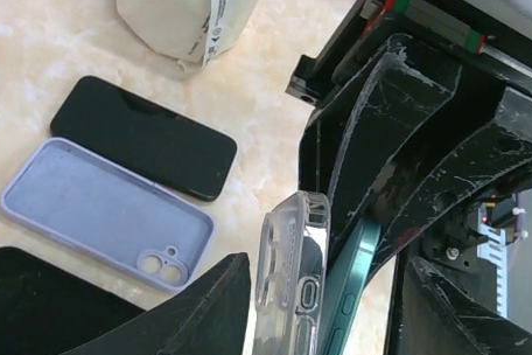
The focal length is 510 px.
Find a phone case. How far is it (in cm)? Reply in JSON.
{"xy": [78, 199], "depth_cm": 39.2}
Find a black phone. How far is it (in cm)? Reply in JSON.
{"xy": [160, 145], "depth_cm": 43.8}
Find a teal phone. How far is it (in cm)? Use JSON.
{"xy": [345, 280], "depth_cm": 18.0}
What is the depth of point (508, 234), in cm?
59.3
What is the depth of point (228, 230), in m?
0.44
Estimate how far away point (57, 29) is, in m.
0.45
